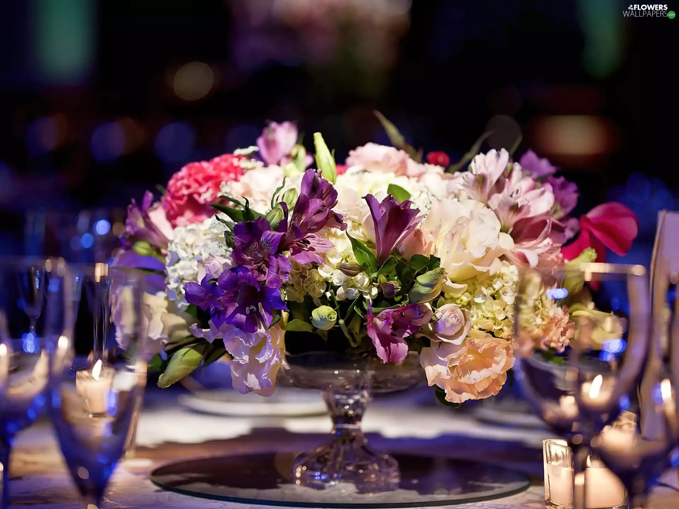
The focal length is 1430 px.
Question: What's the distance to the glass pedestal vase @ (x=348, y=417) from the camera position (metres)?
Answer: Its depth is about 1.200 m.

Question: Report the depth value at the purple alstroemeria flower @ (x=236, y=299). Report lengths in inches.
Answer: 41.9 in or so.

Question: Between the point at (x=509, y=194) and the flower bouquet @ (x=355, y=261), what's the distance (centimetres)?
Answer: I get 15.4 cm.

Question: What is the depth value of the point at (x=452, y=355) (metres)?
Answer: Depth: 1.091 m.

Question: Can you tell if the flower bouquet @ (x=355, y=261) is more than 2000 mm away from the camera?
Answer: No

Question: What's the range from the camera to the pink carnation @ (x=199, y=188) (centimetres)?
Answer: It's roughly 122.2 cm from the lens.

